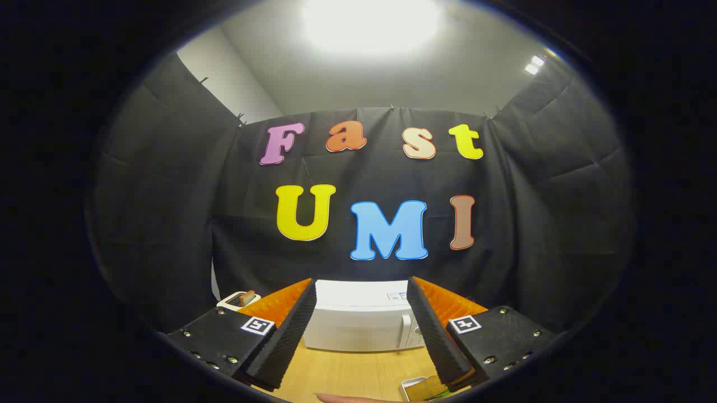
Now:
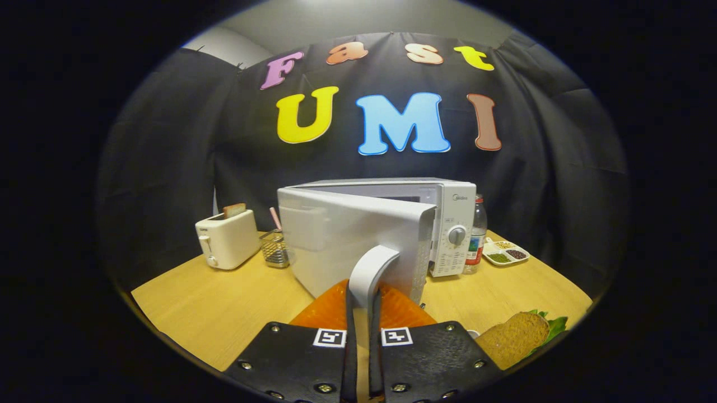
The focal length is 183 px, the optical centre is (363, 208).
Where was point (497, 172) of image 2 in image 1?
[467, 264]
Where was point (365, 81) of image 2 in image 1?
[361, 180]
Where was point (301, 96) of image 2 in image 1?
[300, 189]
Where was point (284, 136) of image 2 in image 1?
[283, 230]
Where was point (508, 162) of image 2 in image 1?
[478, 254]
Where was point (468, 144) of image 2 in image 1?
[443, 247]
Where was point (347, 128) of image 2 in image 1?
[341, 230]
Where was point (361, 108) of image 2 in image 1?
[354, 215]
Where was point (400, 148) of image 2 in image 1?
[385, 256]
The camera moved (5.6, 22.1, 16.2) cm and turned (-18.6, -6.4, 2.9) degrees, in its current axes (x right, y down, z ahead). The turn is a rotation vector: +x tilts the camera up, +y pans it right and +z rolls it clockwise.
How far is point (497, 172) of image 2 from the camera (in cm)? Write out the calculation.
In image 1: (467, 264)
Lens distortion: too large to triangulate
Depth ≈ 59.9 cm
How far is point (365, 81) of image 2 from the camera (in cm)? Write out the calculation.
In image 1: (361, 180)
Lens distortion: too large to triangulate
Depth ≈ 61.4 cm
